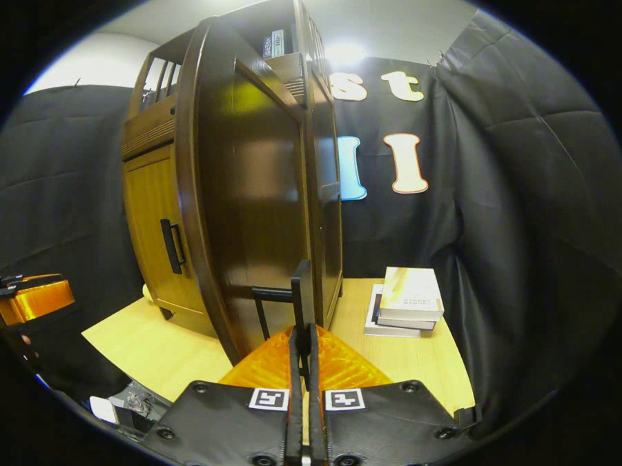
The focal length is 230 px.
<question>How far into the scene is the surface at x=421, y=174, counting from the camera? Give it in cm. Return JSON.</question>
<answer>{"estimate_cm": 83.6}</answer>
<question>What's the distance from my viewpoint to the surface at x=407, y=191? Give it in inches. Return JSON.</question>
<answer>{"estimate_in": 33.1}</answer>
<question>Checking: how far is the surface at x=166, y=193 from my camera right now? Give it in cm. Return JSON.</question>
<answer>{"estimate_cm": 40.1}</answer>
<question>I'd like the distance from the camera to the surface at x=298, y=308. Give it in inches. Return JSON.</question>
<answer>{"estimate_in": 4.8}</answer>
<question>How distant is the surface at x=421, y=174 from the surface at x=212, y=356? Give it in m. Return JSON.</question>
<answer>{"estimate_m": 1.051}</answer>
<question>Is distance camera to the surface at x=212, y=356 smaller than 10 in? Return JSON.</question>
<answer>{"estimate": false}</answer>
